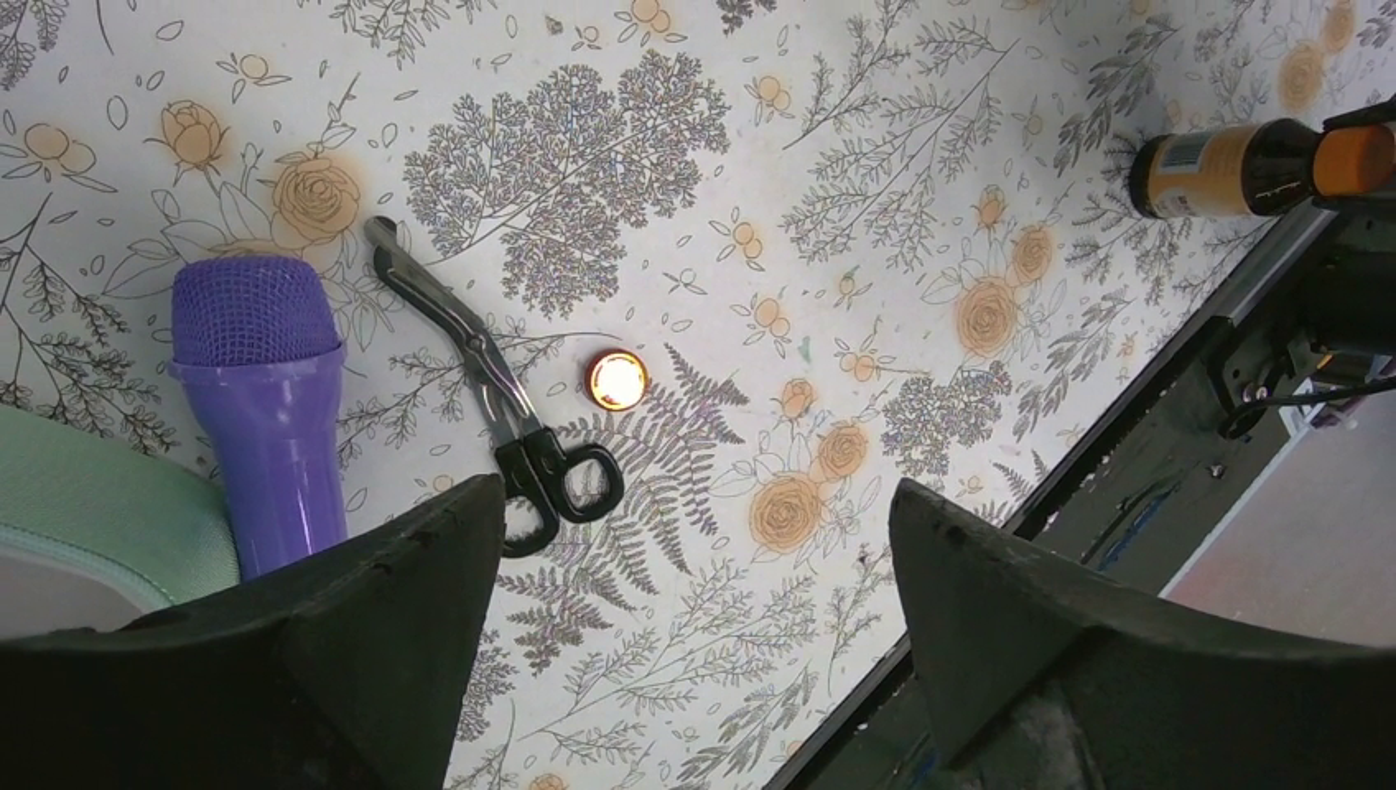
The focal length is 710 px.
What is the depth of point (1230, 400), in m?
0.446
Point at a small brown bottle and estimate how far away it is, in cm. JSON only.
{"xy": [1238, 171], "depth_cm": 33.6}
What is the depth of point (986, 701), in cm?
9.7
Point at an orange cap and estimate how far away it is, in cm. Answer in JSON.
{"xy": [1354, 157], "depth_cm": 30.0}
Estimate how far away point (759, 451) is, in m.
0.334
